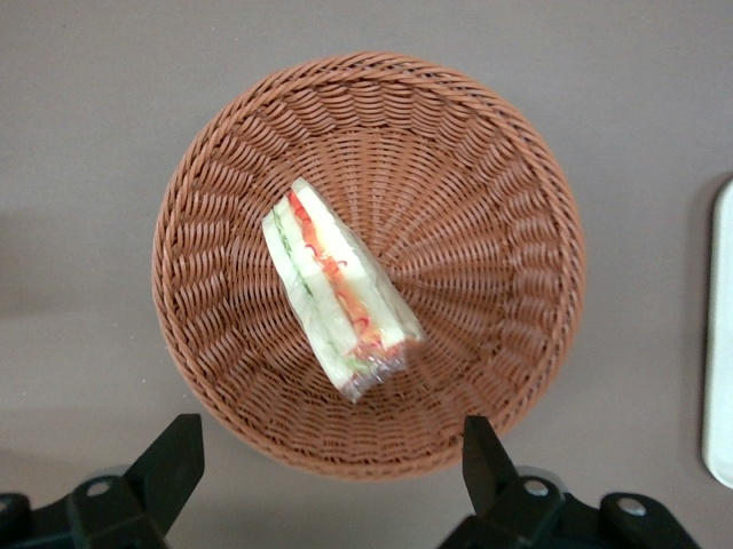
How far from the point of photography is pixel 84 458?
382mm

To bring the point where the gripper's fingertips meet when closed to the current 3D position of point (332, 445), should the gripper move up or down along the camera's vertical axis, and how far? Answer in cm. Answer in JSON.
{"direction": "down", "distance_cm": 7.2}

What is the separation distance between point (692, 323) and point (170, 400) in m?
0.43

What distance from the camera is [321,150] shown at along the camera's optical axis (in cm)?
32.6

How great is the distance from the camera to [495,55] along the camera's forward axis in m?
0.33

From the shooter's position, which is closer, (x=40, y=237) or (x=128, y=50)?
(x=128, y=50)

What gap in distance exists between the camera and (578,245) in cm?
28.8

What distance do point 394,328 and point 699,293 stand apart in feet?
0.91

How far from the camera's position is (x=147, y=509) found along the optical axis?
0.11 m

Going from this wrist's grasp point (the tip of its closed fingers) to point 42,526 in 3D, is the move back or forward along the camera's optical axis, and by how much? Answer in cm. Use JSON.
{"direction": "back", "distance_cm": 6.5}

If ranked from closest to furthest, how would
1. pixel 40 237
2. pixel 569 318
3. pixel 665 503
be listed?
pixel 569 318, pixel 40 237, pixel 665 503

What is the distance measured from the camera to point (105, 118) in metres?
0.34

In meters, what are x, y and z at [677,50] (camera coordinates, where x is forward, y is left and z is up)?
(0.325, -0.226, 0.169)

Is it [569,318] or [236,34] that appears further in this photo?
[236,34]

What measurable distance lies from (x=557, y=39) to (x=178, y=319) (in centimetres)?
34.1

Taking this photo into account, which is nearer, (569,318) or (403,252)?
(569,318)

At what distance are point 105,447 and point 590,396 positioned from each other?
41.3 centimetres

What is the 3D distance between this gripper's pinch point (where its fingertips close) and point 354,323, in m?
0.08

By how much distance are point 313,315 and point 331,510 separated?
0.740 ft

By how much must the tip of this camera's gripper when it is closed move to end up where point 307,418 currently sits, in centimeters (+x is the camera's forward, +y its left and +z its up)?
(18.2, 3.6, -5.5)

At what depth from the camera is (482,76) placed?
329mm

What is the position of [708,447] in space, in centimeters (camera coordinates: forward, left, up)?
(36.6, -28.0, -13.9)

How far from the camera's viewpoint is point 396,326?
0.23 m

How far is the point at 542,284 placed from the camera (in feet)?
1.02

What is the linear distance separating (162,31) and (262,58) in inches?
3.03

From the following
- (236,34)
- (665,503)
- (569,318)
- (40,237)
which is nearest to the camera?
(569,318)

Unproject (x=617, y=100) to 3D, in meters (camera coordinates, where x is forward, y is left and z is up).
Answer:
(0.330, -0.186, 0.135)
